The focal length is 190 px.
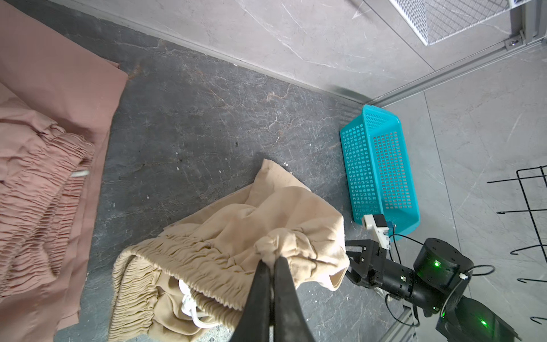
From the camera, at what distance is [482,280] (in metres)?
0.56

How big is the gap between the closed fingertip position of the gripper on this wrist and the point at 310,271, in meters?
0.02

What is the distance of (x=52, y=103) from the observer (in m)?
0.20

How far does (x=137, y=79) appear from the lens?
30.4cm

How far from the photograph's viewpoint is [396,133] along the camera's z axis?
667 mm

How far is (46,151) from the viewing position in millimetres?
182

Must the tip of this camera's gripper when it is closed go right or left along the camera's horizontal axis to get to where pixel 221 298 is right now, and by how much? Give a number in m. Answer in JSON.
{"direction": "left", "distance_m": 0.023}

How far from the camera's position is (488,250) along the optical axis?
55.1 centimetres

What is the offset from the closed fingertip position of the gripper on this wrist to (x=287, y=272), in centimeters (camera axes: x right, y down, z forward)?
(0.7, -0.6, -1.0)

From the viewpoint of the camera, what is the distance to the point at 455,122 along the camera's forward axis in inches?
23.80

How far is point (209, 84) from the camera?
1.236 ft

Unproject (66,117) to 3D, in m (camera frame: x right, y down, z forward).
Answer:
(-0.232, -0.048, 0.214)

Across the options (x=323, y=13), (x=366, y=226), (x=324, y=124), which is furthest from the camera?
(x=324, y=124)

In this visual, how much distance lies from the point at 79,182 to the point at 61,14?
224 mm

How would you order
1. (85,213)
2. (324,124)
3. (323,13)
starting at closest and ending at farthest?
(85,213) → (323,13) → (324,124)

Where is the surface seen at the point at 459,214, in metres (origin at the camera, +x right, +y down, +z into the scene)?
(0.586, 0.151, 0.600)

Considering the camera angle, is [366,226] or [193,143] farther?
[366,226]

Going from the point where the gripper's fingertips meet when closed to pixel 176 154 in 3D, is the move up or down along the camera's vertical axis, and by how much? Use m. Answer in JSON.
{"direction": "up", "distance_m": 0.064}

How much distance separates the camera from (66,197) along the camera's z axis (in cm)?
21.7

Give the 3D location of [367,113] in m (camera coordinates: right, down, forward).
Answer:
(0.270, -0.135, 0.548)

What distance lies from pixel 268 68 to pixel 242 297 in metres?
0.48

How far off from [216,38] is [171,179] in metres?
0.27

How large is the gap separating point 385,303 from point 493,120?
59.9 centimetres

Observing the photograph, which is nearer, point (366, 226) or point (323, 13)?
point (323, 13)

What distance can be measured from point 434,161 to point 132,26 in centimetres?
87.1

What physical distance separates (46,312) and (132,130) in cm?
20.8
